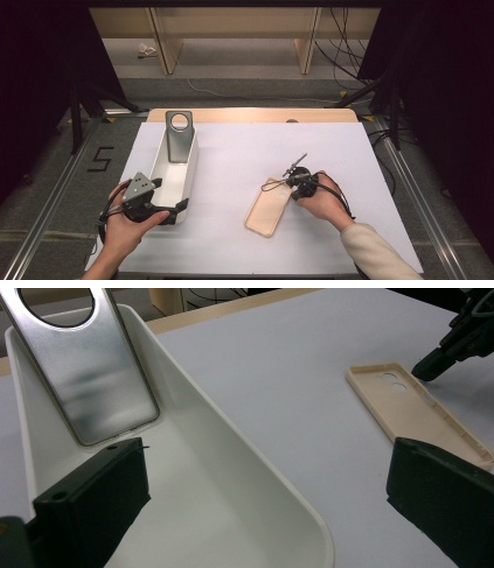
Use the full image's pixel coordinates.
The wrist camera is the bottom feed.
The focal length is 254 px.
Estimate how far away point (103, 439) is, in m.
0.239
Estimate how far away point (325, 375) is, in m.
0.338
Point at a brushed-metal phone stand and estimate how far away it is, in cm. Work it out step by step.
Pixel: (87, 363)
Opposite edges: (42, 373), (124, 328)
Apparent size = sqrt((124 - 42)^2 + (373 - 328)^2) = 94 px
True size: about 7.9 cm
Distance = focal length * true size / apparent size = 254 * 7.9 / 94 = 21.3 cm
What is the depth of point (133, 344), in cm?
25.3
